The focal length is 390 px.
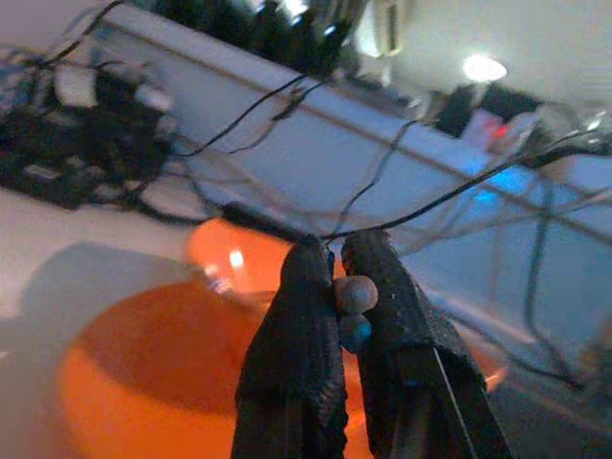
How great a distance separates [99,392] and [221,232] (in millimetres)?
147

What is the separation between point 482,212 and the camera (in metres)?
0.519

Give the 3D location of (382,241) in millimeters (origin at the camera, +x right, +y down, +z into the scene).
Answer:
(17, 2, 92)

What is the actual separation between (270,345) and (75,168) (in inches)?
15.68

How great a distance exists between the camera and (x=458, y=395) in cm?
6.1

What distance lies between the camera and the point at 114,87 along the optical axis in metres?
0.529

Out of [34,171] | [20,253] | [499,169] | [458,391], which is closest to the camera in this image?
[458,391]

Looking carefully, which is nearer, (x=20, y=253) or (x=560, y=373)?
(x=20, y=253)

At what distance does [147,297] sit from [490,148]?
0.499 metres

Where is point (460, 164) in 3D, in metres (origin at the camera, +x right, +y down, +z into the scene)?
(0.200, -0.087, 0.508)

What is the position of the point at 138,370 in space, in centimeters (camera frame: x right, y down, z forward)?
(-7.9, 6.5, 18.1)

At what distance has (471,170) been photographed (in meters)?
0.504

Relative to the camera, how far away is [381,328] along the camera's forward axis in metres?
0.067

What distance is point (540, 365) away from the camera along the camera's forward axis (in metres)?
0.508

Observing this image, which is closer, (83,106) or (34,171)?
(34,171)

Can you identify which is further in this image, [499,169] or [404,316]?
[499,169]

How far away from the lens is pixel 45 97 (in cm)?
52.8

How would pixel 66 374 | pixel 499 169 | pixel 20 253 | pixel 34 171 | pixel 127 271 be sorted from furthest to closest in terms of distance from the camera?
1. pixel 499 169
2. pixel 34 171
3. pixel 127 271
4. pixel 20 253
5. pixel 66 374

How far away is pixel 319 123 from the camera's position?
0.554m

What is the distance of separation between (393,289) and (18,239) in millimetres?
300

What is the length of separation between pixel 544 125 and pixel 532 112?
0.082 feet

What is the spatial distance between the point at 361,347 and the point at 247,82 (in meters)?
0.571

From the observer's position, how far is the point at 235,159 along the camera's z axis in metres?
0.596
